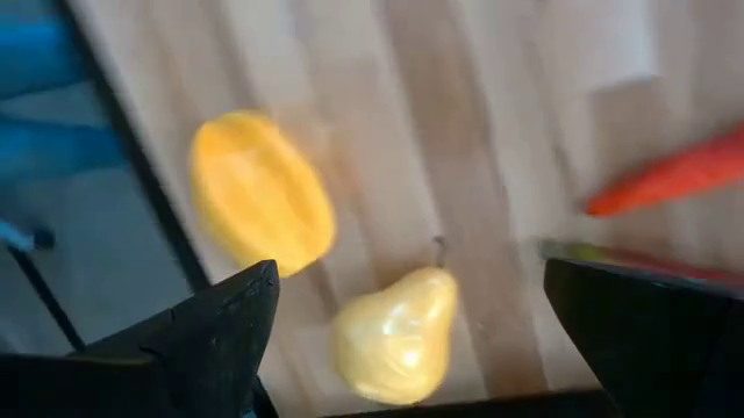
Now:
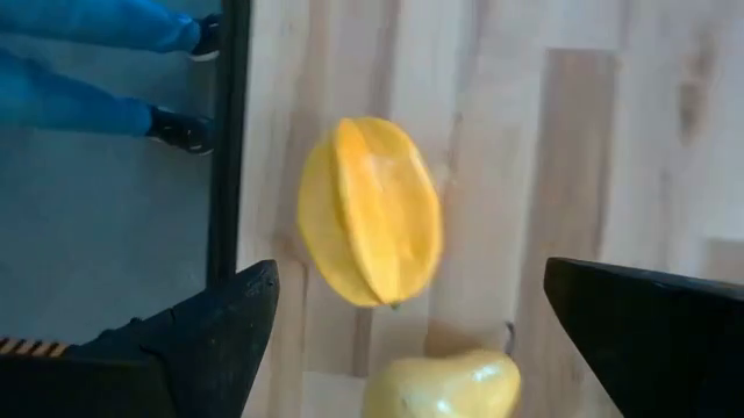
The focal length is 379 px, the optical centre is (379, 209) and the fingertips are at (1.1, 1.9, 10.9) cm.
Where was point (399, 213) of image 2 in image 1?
[279, 195]
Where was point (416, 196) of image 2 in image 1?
[287, 175]
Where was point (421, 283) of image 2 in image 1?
[326, 242]
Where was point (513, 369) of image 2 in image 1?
[444, 279]
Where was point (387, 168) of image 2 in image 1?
[250, 159]
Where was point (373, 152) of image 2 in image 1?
[234, 149]
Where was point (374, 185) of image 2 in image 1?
[242, 179]
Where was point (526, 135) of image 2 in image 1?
[380, 64]
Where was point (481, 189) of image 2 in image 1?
[362, 131]
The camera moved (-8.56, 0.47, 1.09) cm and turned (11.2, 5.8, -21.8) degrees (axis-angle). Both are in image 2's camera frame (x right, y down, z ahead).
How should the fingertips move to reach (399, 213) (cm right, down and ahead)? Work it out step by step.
Match in image 1: (279, 195)
Lens distortion: small
With the camera's turn undone = (279, 195) rotated by (-11.2, -5.8, 21.8) degrees = (236, 223)
Parallax in x = 236 − 399 = -163 px
Pixels from centre = 236 − 379 = -143 px
Depth = (focal length × move right − pixels from centre × move ahead) / parallax = (379 × (-8.56) − (-143) × 1.09) / (-163) = (-3244.24 − (-155.87)) / (-163) = -3088.37 / (-163) = 18.9 cm
Right of the camera = (x − centre x) × depth / focal length = (399 − 379) × 18.9 / 379 = 1.0 cm
Down from the camera = (y − centre y) × depth / focal length = (213 − 209) × 18.9 / 379 = 0.2 cm
Offset = (right, down, depth) − fingertips = (1.0, 0.2, 18.9) − (1.1, 1.9, 10.9) = (-0.1, -1.7, 8.0) cm
Would the fingertips close on that exact spot? no
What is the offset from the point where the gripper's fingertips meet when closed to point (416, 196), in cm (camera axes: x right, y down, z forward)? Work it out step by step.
Match in image 1: (287, 175)
Lens distortion: small
With the camera's turn undone = (287, 175) rotated by (-11.2, -5.8, 21.8) degrees = (253, 208)
Parallax in x = 253 − 416 = -163 px
Pixels from centre = 253 − 379 = -126 px
Depth = (focal length × move right − pixels from centre × move ahead) / parallax = (379 × (-8.56) − (-126) × 1.09) / (-163) = (-3244.24 − (-137.34)) / (-163) = -3106.9 / (-163) = 19.1 cm
Right of the camera = (x − centre x) × depth / focal length = (416 − 379) × 19.1 / 379 = 1.9 cm
Down from the camera = (y − centre y) × depth / focal length = (196 − 209) × 19.1 / 379 = -0.7 cm
Offset = (right, down, depth) − fingertips = (1.9, -0.7, 19.1) − (1.1, 1.9, 10.9) = (0.8, -2.6, 8.2) cm
Would the fingertips close on that exact spot? no
